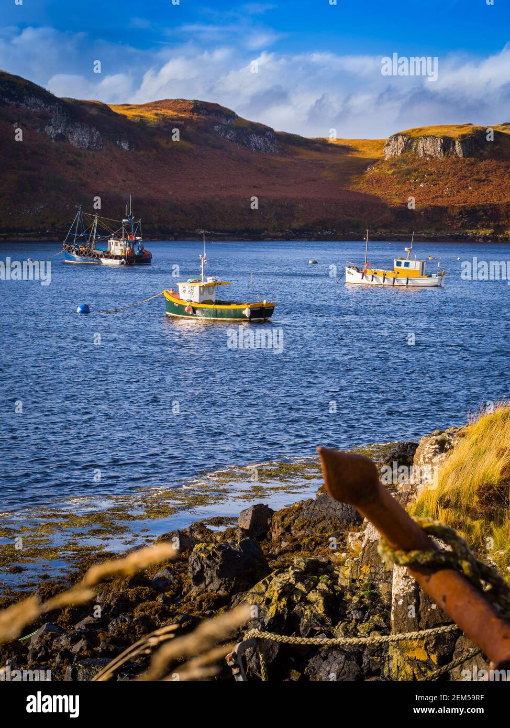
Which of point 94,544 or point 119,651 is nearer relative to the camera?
point 119,651

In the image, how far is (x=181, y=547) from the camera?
45.2ft

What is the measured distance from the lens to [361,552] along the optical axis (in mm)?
10352

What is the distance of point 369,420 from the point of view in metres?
25.9

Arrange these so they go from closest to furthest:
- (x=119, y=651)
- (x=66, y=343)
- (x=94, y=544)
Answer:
(x=119, y=651), (x=94, y=544), (x=66, y=343)

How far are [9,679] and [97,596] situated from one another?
297 cm

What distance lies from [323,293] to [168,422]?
165 ft

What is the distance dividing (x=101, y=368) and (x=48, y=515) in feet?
64.9

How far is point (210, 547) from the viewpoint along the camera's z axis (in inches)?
459

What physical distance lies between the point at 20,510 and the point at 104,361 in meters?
21.5

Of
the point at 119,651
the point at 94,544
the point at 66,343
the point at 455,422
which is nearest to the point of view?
the point at 119,651

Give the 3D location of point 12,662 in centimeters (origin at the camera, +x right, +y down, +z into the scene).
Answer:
(-320, 394, 941)

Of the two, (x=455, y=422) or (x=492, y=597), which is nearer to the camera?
(x=492, y=597)

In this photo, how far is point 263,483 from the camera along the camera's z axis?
746 inches

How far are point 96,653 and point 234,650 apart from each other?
268 centimetres

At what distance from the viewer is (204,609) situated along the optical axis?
10688 millimetres

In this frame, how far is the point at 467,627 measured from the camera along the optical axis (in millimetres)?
2281

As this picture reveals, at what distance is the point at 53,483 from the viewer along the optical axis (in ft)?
62.2

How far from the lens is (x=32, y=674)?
8.95 metres

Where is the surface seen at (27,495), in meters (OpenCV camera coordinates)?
(-5.76, 3.32, 18.05)

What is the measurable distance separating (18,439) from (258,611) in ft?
50.5

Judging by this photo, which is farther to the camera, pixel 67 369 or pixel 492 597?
pixel 67 369

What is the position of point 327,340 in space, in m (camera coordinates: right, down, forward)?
(4.67, -1.50, 45.84)
